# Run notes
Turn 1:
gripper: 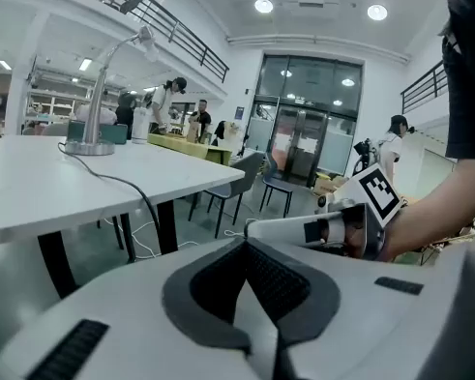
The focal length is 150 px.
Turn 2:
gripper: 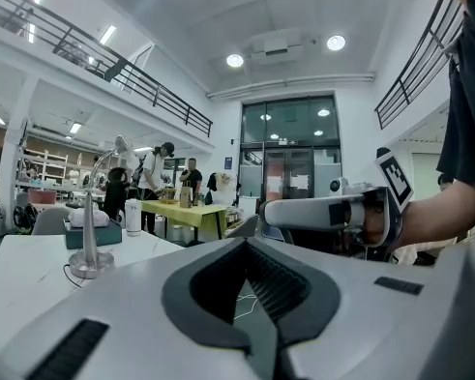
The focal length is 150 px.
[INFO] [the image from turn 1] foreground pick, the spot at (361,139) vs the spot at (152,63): The spot at (152,63).
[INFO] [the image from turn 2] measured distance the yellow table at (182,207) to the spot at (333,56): 5.98 m.
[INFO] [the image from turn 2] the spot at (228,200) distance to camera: 4.98 m.
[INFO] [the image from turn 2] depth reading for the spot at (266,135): 4.92 m.
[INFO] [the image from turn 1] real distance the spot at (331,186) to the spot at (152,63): 5.36 m.
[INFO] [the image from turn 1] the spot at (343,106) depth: 3.42 m.
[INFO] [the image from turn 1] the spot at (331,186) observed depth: 3.39 m.
